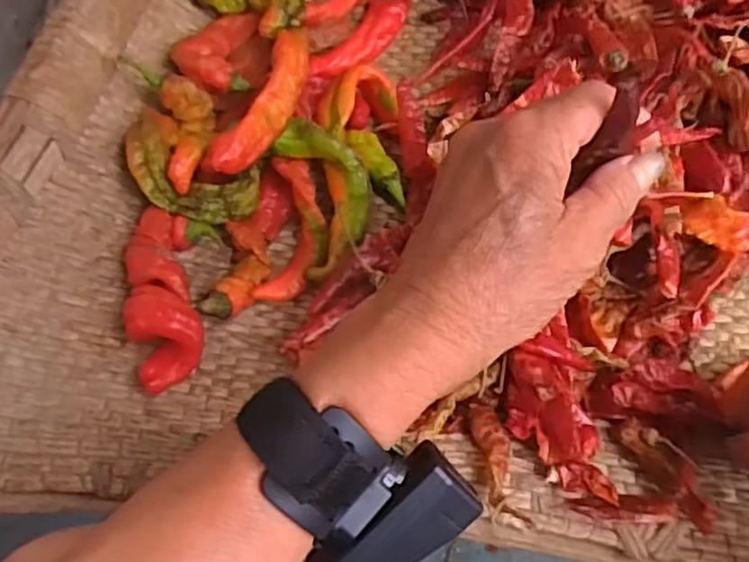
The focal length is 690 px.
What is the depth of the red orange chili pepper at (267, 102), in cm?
41.0
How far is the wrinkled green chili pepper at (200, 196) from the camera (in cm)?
39.8
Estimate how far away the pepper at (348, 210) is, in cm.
41.5
